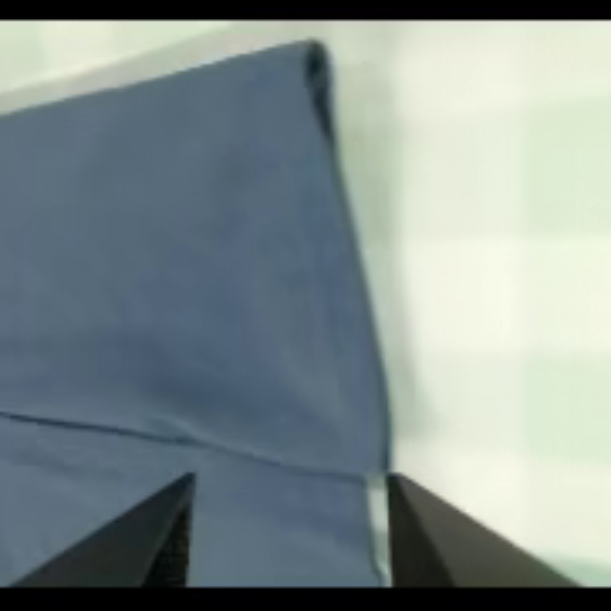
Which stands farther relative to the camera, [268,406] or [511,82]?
[268,406]

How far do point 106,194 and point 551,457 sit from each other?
0.205m

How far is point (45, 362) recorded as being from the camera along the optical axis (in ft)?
1.284

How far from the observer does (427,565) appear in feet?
0.518

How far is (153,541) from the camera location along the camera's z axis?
147mm

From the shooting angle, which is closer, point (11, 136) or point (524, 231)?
point (524, 231)

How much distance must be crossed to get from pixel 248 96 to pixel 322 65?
0.031m

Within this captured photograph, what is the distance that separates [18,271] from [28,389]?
6.9 cm

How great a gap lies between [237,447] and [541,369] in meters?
0.143

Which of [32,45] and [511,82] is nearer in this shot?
[511,82]

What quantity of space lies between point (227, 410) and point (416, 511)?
18.1 centimetres

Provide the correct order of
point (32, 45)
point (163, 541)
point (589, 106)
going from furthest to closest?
point (32, 45) → point (589, 106) → point (163, 541)

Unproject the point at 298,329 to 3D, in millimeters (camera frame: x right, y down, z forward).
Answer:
(-3, 9, 304)

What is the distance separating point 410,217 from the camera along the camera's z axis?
262mm

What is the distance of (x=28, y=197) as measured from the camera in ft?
1.158

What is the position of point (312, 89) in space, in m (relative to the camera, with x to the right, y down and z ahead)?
(0.002, -0.072, 0.262)

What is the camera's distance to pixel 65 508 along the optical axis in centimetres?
42.7

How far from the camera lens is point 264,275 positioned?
0.992 ft

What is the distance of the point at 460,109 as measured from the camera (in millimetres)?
238

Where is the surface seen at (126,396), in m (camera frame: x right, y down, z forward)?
(-0.086, 0.044, 0.368)

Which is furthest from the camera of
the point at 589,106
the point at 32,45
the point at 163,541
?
the point at 32,45

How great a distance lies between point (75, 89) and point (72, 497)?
222 millimetres

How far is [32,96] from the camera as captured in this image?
0.332 meters
